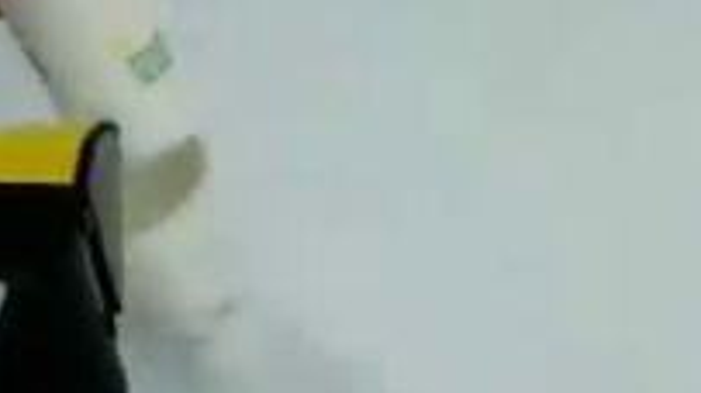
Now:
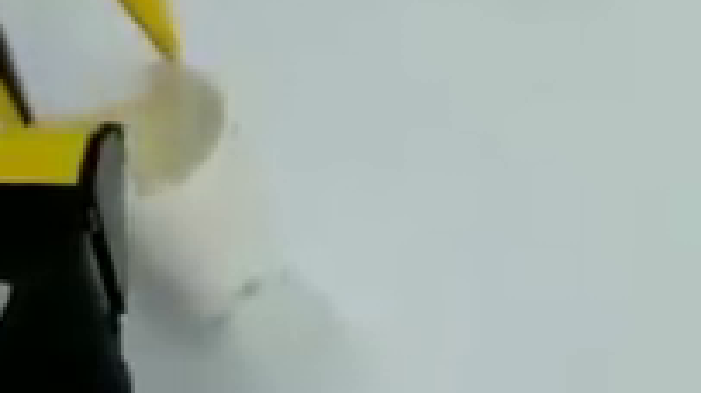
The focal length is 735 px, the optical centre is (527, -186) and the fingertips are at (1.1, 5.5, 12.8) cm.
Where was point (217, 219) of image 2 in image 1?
[190, 243]
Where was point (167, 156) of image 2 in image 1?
[140, 202]
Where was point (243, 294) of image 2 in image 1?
[222, 312]
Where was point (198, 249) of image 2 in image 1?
[173, 270]
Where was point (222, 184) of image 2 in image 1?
[196, 217]
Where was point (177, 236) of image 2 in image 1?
[152, 259]
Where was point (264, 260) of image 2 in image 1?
[236, 279]
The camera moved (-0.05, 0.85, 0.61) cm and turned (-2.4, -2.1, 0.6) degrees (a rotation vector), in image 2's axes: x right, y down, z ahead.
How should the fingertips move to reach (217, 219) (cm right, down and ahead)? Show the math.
Match in image 1: (190, 243)
Lens distortion: too large to triangulate
Depth by eye ~ 21.1 cm
Right of the camera ~ -10.8 cm
Down from the camera ~ 14.1 cm
From the fingertips = (right, down, depth) - fingertips = (-10.8, 14.1, 21.1) - (1.1, 5.5, 12.8) = (-11.9, 8.6, 8.3) cm
Between the fingers? no
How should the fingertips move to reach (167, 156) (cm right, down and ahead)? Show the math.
Match in image 1: (140, 202)
Lens distortion: too large to triangulate
Depth by eye ~ 22.0 cm
Right of the camera ~ -13.0 cm
Down from the camera ~ 12.3 cm
From the fingertips = (right, down, depth) - fingertips = (-13.0, 12.3, 22.0) - (1.1, 5.5, 12.8) = (-14.1, 6.8, 9.2) cm
Between the fingers? no
